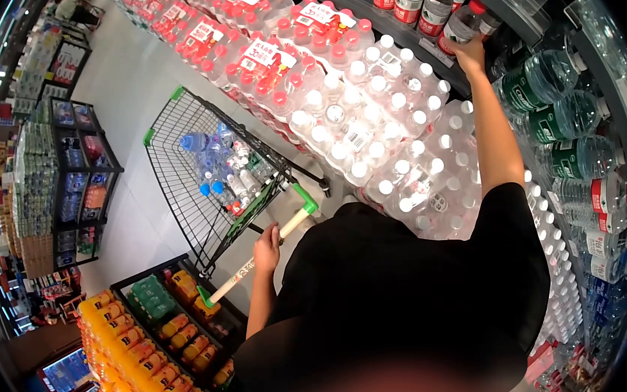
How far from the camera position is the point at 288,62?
1.637 ft

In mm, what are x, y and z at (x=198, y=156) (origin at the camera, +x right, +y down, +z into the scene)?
(-586, -203, 1063)

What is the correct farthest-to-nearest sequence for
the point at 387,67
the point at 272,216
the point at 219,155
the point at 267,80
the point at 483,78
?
the point at 272,216, the point at 219,155, the point at 267,80, the point at 387,67, the point at 483,78

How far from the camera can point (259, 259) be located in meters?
0.572

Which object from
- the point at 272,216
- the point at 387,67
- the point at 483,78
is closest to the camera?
the point at 483,78

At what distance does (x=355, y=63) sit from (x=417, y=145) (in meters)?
0.234

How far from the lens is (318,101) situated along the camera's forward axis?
0.506 metres

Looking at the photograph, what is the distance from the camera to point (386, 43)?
462mm

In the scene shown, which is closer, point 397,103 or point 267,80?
point 397,103

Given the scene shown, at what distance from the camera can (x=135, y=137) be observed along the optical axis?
1.787m

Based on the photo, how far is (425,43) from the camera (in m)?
0.428

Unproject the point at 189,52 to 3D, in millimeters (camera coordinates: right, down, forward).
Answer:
(-382, -449, 538)

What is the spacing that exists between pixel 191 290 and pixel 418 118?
1.806 m

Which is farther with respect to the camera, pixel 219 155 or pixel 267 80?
pixel 219 155

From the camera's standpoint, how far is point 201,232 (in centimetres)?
90.1

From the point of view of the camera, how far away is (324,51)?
19.91 inches

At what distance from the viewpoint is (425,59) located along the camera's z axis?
1.552 ft

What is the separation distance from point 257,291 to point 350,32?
2.279ft

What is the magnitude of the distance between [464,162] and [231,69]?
63.1 cm

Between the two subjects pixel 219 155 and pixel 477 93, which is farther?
pixel 219 155

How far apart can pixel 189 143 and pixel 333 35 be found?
2.691 ft

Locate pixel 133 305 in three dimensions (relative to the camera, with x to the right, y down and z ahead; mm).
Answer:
(-1133, 705, 1002)

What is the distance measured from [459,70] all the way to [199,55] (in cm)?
71.6
